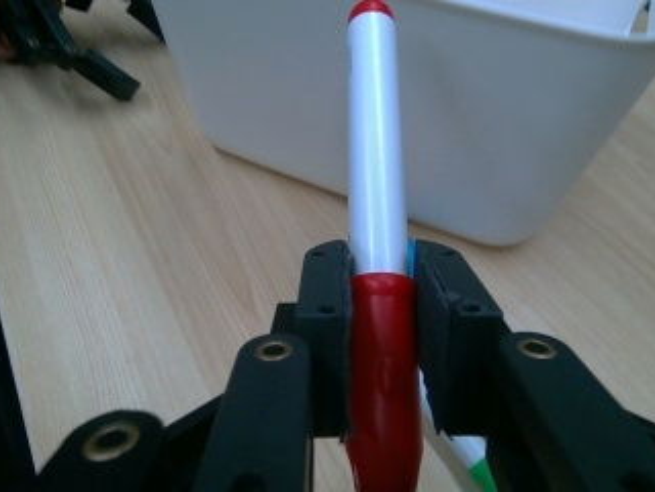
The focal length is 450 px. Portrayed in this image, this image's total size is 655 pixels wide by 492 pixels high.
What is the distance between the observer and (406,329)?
0.297 ft

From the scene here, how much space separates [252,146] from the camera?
28.6cm

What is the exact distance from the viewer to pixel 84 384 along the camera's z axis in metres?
0.231

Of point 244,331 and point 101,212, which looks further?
point 101,212

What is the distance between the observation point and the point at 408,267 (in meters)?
0.102

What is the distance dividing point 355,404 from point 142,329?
0.193 m

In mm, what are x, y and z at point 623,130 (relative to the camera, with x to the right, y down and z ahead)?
(231, -90, 337)

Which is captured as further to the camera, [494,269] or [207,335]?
[494,269]

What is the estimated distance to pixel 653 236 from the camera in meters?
0.282

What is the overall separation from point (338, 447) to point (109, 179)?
228mm

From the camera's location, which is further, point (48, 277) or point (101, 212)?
point (101, 212)

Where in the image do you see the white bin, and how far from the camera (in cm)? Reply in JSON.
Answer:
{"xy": [482, 132], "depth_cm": 19.9}

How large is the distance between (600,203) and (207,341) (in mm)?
270

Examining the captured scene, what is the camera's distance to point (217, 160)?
31.6 centimetres

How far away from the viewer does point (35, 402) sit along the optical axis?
0.742ft

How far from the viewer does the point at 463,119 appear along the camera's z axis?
19.8cm

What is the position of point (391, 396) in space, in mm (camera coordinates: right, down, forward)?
(13, 29, 86)

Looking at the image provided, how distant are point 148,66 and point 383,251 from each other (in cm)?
35.4

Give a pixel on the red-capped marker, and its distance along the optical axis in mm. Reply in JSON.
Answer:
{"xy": [375, 154], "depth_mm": 114}
